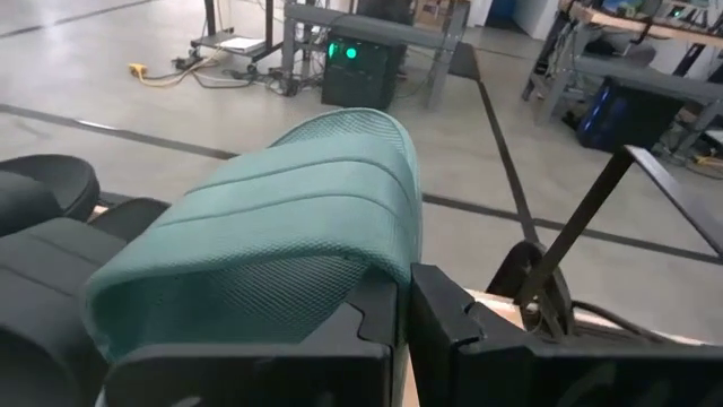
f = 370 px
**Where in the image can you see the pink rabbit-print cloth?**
I can't spot any pink rabbit-print cloth.

**Do you have the teal slide in sight? Yes or no?**
yes

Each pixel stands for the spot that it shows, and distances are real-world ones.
**Length of the straight line joining point column 275, row 136 and point column 590, row 58? Reply in plain English.**
Roughly 2.31 m in a straight line.

